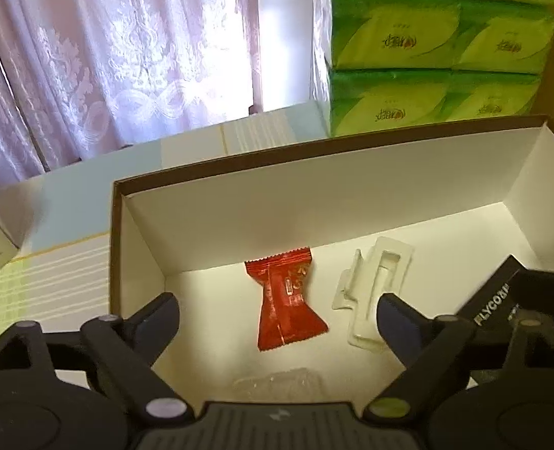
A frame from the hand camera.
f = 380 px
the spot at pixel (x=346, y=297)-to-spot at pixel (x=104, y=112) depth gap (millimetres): 889
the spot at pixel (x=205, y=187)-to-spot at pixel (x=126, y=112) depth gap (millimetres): 970
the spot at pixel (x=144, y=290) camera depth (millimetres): 230
